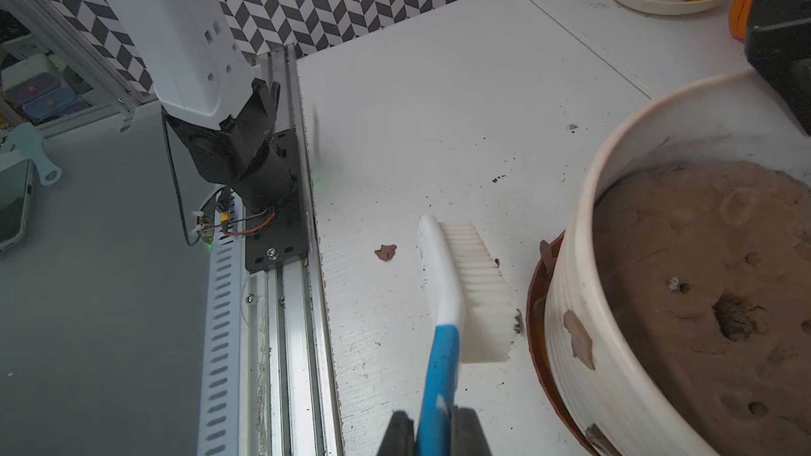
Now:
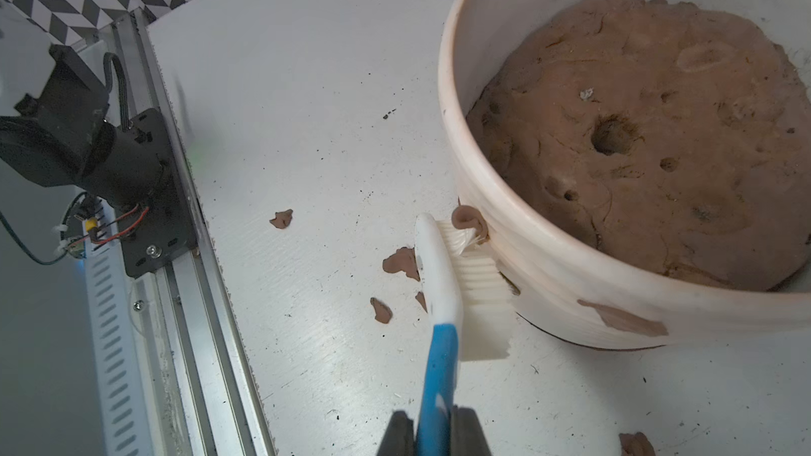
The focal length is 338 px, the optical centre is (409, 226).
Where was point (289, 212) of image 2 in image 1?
[393, 247]
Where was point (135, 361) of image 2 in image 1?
[237, 348]
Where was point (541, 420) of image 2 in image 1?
out of view
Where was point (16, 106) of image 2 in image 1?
[220, 123]
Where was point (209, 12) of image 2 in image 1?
[352, 58]
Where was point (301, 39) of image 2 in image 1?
[426, 94]
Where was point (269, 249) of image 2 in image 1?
[370, 277]
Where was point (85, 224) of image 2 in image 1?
[220, 215]
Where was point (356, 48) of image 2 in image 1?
[476, 113]
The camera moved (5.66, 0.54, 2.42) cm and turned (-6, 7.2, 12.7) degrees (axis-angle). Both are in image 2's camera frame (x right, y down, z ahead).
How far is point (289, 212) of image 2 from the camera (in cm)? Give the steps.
In image 1: (393, 247)
Lens distortion: small
Corrected for the turn = (393, 247) rotated by (6, -7.2, -12.7) degrees = (351, 220)
Parallax in x = 351 − 289 = 62 px
Pixels from centre = 351 − 409 = -58 px
Depth = (focal length × move right − pixels from centre × move ahead) ÷ parallax = (338 × 5.66 − (-58) × 2.42) ÷ 62 = (1913.08 − (-140.36)) ÷ 62 = 2053.44 ÷ 62 = 33.1 cm
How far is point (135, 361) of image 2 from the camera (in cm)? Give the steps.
In image 1: (237, 348)
Lens distortion: small, but non-square pixels can throw off triangulation
Estimated depth ≈ 29.6 cm
